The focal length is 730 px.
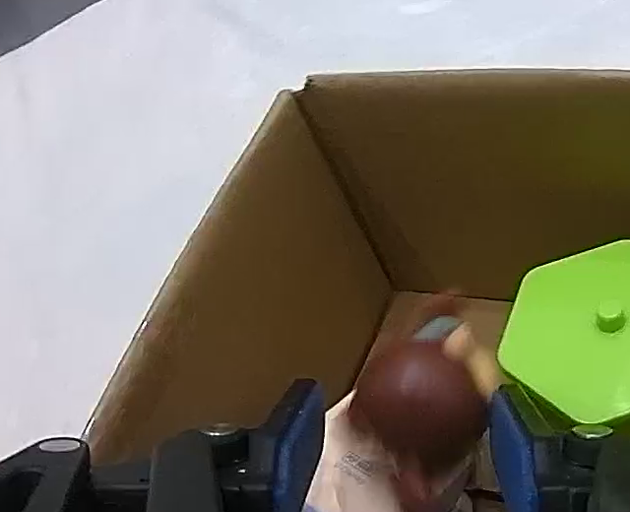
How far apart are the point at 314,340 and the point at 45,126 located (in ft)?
1.11

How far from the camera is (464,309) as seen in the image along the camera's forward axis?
240 millimetres

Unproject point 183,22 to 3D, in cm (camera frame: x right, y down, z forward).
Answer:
(-9.6, -16.4, 49.8)

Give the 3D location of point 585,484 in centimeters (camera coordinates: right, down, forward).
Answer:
(3.5, 3.0, 8.8)

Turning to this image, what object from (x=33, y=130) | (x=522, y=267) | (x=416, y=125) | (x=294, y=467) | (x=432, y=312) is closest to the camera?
(x=294, y=467)

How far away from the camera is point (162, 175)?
1.249 feet

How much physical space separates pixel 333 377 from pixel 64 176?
26.4 centimetres

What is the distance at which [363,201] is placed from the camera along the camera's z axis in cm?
22.7

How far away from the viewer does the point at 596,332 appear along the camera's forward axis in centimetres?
16.2

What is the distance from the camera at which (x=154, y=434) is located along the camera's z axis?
6.37 inches

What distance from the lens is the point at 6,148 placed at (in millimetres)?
479

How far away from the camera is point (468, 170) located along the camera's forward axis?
0.653 feet

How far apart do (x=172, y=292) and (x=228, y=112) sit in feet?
0.81

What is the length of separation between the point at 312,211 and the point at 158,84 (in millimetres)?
280

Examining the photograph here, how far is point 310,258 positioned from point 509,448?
0.11 m

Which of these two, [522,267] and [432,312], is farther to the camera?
[432,312]

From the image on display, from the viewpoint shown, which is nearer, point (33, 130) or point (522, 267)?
point (522, 267)

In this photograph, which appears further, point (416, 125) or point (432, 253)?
point (432, 253)

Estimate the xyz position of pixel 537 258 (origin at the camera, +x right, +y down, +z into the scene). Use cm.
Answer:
(6.7, 0.1, 21.4)

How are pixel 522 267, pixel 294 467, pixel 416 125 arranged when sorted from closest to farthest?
pixel 294 467
pixel 416 125
pixel 522 267

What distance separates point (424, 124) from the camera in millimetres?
194

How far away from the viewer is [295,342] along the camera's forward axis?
0.673 ft

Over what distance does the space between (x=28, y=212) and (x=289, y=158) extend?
0.27 m
